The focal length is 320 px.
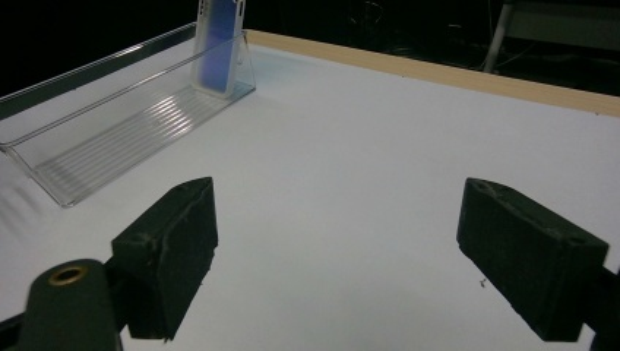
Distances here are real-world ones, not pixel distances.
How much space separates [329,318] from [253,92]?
302mm

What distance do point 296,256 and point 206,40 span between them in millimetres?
303

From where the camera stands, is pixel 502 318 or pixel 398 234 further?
pixel 398 234

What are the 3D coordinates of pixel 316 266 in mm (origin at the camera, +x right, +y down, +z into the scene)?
(5, 64, 221)

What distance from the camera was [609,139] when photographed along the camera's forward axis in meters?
0.285

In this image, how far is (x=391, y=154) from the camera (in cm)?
29.9

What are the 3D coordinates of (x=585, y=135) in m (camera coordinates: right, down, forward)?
(0.256, -0.037, 0.292)

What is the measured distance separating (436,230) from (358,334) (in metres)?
0.096

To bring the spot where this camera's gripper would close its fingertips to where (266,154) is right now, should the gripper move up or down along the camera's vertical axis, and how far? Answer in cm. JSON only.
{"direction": "up", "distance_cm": 2.7}

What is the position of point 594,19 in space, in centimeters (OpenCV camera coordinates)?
(111.3, -60.6, 123.7)

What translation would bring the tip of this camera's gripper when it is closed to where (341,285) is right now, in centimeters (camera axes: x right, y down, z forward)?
(1.2, 6.7, 9.7)

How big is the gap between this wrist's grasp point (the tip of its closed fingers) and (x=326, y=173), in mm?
176

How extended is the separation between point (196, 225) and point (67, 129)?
40.5 centimetres

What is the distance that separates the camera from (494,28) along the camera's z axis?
1.552 m

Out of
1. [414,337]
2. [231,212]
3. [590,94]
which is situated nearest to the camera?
[414,337]

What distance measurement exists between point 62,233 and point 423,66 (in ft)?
1.558

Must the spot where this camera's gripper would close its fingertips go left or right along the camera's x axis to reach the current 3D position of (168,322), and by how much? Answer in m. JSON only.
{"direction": "left", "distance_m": 0.039}

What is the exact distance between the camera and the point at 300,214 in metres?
0.256

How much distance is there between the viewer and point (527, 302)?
7.2 centimetres

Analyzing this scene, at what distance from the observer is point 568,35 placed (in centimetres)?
131.1

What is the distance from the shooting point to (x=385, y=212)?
0.817 feet

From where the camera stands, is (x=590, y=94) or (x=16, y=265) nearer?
(x=16, y=265)

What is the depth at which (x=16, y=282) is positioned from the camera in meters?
0.232

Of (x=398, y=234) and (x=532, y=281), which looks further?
(x=398, y=234)

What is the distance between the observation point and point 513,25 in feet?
4.558

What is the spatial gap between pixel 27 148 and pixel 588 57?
2318mm

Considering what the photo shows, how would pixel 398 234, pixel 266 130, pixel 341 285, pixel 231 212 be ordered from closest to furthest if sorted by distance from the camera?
pixel 341 285, pixel 398 234, pixel 231 212, pixel 266 130
